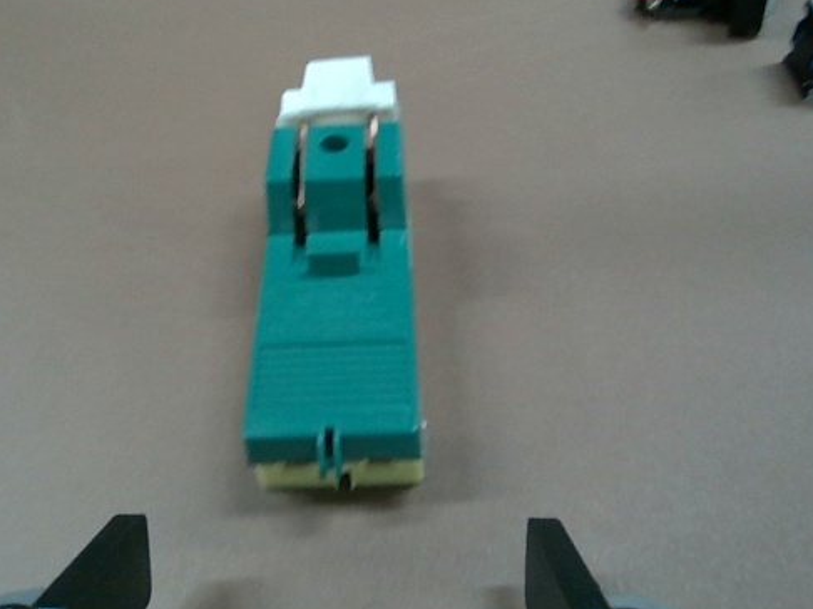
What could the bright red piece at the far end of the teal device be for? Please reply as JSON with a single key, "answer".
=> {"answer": "The piece at the far end of the teal device is white, not red, and the photo doesn't show what it is for."}
How far forward along the tool axis does the switch @ (335,320) sit relative to the gripper's fingertips? Use a full sentence.
=> The approach depth from the fingertips to the switch @ (335,320) is about 1.7 centimeters.
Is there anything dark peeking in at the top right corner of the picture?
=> Yes, parts of some dark objects can be seen at the top right.
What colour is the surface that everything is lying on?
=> The surface is a greyish beige.
